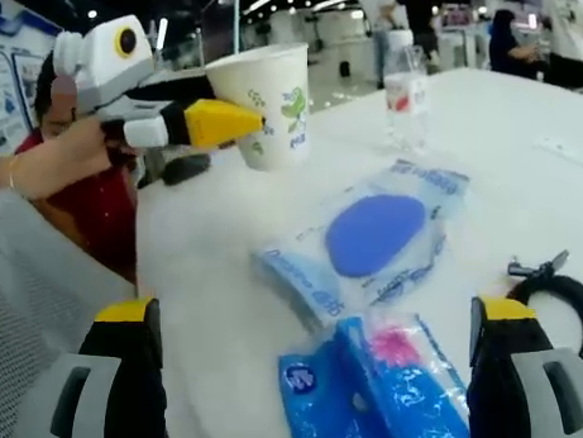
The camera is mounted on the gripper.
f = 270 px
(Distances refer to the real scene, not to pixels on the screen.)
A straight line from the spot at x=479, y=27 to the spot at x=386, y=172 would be 354.8 cm long.
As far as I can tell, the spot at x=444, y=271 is 19.3 cm from the camera.
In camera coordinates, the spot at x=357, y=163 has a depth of 36.2 cm.
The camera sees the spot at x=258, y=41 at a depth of 393.9 cm.
